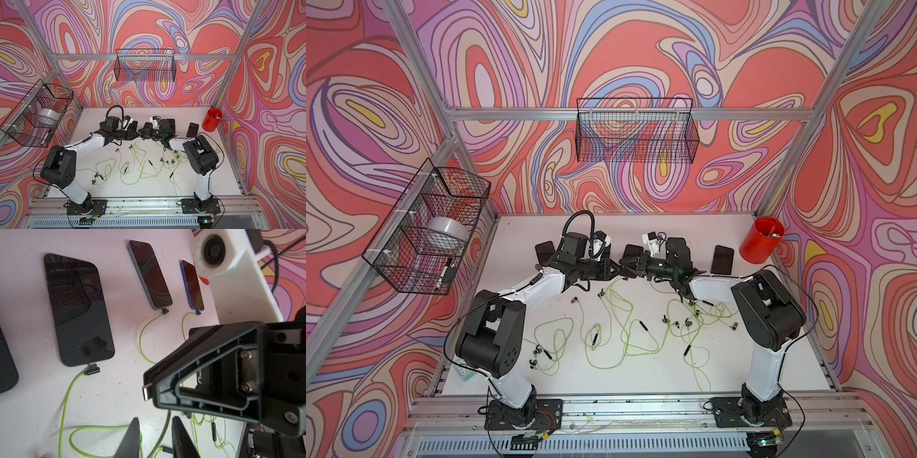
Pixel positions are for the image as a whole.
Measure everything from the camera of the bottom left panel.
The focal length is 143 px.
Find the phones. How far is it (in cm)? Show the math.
Location: (80, 312)
Edges: (68, 257), (89, 363)
Span in the image = √((89 − 68)² + (363 − 257)²) = 108 px
Physical span ≈ 15.0 cm
Distance = focal length × physical span ÷ span in the image = 143 × 15.0 ÷ 108 = 19.9 cm
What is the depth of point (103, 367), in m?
0.212
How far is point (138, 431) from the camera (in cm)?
8.5
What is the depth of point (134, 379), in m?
0.240
